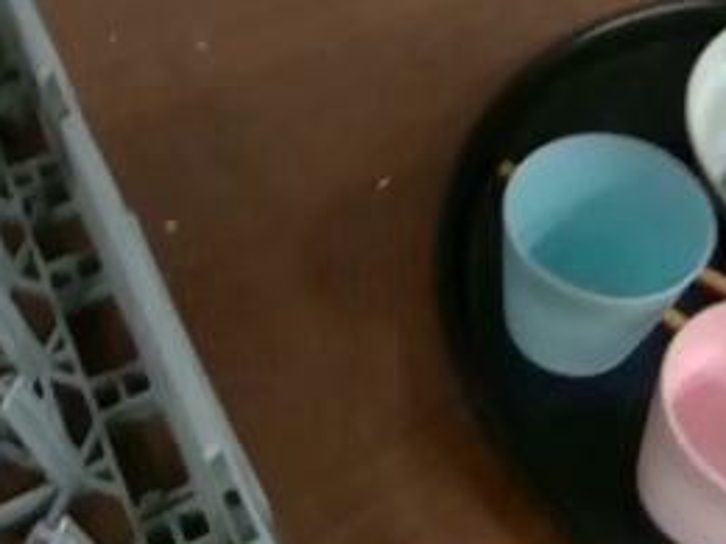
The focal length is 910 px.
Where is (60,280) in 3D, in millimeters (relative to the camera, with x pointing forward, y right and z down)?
(426, -145, 4)

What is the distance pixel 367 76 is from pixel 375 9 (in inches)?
2.18

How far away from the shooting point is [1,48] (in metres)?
0.496

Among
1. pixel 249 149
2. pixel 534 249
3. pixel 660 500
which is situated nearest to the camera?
pixel 660 500

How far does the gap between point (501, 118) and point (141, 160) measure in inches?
7.52

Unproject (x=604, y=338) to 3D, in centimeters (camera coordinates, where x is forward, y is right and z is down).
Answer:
(35.7, 9.2, 2.5)

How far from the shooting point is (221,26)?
533 millimetres

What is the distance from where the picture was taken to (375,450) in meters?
0.392

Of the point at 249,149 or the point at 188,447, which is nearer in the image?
the point at 188,447

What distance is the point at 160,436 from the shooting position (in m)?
0.393

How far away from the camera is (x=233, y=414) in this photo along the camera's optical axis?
0.400 metres

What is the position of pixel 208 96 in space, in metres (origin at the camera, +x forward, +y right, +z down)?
(0.503, -0.088, -0.100)

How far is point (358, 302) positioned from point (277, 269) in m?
0.043

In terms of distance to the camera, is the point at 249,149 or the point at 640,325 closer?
the point at 640,325

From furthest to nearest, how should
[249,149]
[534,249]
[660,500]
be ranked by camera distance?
[249,149] → [534,249] → [660,500]

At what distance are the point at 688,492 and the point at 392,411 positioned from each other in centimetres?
12.9

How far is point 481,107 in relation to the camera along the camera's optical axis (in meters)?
0.495

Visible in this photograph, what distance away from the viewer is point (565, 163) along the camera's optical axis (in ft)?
1.207

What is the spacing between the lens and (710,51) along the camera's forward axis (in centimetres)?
47.5

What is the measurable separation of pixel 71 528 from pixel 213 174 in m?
0.231

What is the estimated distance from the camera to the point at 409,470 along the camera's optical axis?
38.8 cm

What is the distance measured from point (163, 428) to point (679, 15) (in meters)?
0.350
